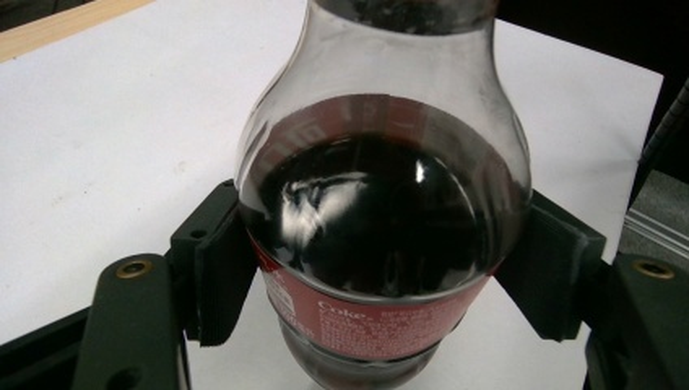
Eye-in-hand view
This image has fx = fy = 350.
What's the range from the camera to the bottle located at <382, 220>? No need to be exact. Depth: 7 cm.
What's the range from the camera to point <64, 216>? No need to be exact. Depth: 22 cm.
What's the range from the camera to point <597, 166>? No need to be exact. Depth: 26 cm.
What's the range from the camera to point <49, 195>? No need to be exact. Depth: 23 cm.
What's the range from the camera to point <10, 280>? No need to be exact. Depth: 19 cm.
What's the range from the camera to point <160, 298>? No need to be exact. Depth: 6 cm.
